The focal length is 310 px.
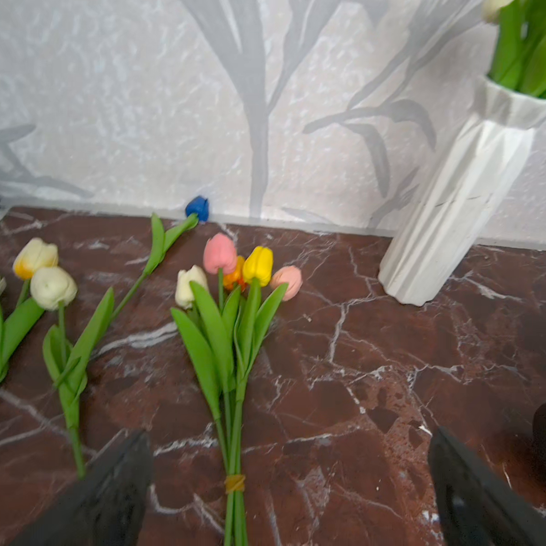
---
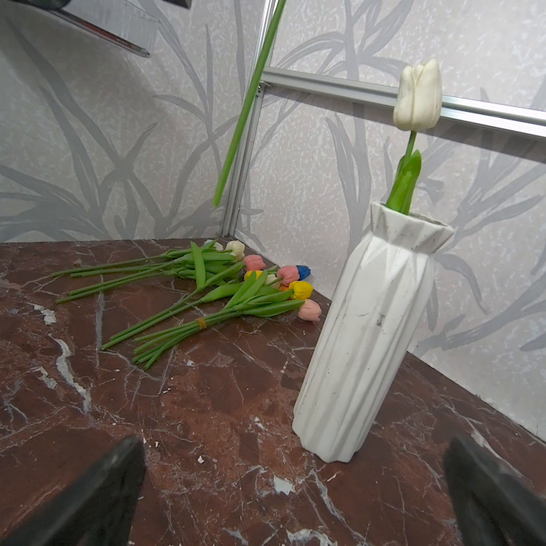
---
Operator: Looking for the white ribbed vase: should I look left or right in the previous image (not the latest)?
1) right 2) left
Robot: 1
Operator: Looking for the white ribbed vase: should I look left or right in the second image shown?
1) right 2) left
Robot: 1
